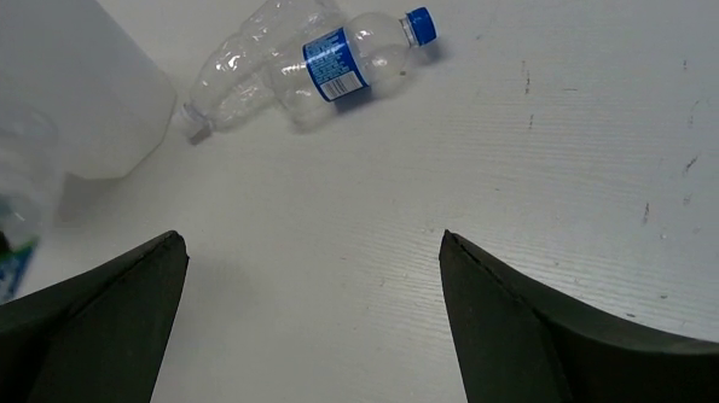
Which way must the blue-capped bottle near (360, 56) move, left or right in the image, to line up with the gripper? left
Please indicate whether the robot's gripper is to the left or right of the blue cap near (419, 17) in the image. left
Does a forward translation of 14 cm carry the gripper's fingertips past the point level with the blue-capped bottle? nope
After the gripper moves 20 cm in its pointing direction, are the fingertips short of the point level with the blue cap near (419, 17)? yep
